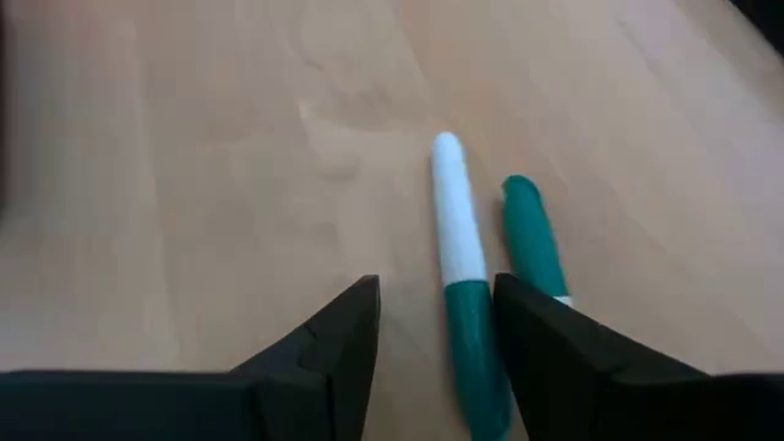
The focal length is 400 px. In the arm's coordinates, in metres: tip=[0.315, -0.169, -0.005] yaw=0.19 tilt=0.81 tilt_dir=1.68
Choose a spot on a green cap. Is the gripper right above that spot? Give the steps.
Green cap: at (475, 349)
Going straight down, the gripper lands at: (429, 295)
Error right in the image ≈ 0.009 m
Error up in the image ≈ -0.016 m
Image right, in the arm's axes = (cos(yaw), sin(yaw)) = (cos(0.19), sin(0.19)) = (0.982, 0.189)
Image up, in the arm's axes = (-sin(yaw), cos(yaw)) = (-0.189, 0.982)
Move = error right × image right + error up × image up = 0.009 × (0.982, 0.189) + (-0.016) × (-0.189, 0.982) = (0.012, -0.014) m
Goal = tip + move = (0.315, -0.169) + (0.012, -0.014) = (0.327, -0.183) m
Distance to move = √(0.012² + (-0.014)²) = 0.018 m
Lined up (within 0.02 m)? 0.018 < 0.02, so yes
